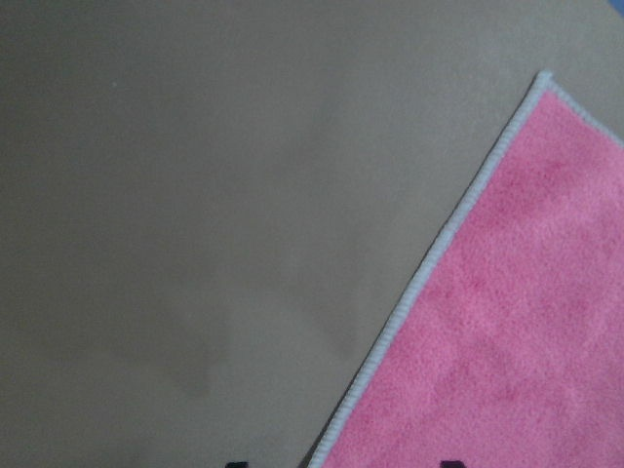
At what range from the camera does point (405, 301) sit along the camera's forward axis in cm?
20.8

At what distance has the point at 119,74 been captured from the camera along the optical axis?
17.2 cm

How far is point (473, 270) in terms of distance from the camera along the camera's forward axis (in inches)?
8.42

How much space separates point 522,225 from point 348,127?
98mm

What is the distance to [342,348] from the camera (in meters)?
0.202

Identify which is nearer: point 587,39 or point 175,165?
point 175,165

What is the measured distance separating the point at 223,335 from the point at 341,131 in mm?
100

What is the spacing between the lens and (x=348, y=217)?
19.8 cm

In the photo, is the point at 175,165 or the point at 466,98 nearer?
the point at 175,165

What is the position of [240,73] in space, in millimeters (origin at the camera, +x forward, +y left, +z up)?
(182, 29, 65)

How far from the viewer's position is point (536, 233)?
0.220m

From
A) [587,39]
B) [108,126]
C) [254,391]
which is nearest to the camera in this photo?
[108,126]

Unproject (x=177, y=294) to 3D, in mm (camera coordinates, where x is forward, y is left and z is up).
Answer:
(184, 54, -24)

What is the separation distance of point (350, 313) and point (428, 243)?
0.048 meters

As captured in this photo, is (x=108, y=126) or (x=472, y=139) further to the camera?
(x=472, y=139)

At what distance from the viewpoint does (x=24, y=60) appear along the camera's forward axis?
0.537 feet

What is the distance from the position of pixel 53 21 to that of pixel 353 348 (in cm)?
17.6

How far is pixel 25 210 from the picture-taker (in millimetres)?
169

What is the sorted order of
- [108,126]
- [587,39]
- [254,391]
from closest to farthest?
[108,126]
[254,391]
[587,39]

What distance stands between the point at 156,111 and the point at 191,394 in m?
0.116

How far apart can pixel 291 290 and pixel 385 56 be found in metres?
0.109

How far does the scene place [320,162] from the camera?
0.193 m

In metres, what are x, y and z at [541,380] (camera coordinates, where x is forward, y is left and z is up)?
(0.224, -0.114, -0.072)
